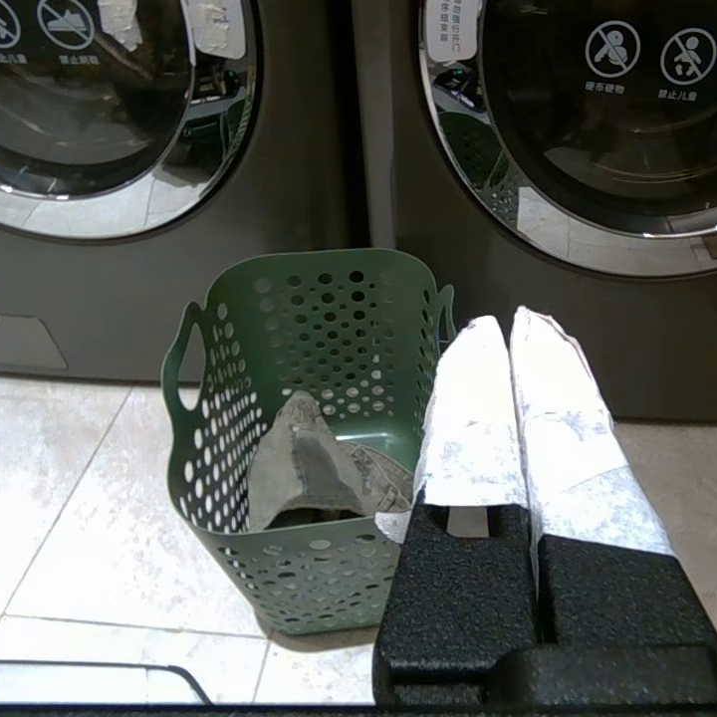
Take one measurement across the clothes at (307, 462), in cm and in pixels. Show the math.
Physical size ≈ 18.4 cm
Edges: (251, 461), (400, 464)
Size in pixels = √((400 − 251)² + (464 − 461)²) = 149 px
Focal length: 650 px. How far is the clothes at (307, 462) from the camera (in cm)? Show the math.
Distance from the camera = focal length × physical size ÷ size in pixels = 650 × 18.4 ÷ 149 = 80.3 cm
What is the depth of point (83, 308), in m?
0.929
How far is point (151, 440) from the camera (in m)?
0.976
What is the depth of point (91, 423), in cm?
99.5
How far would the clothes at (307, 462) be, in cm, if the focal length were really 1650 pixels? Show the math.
Distance from the camera = focal length × physical size ÷ size in pixels = 1650 × 18.4 ÷ 149 = 203.8 cm
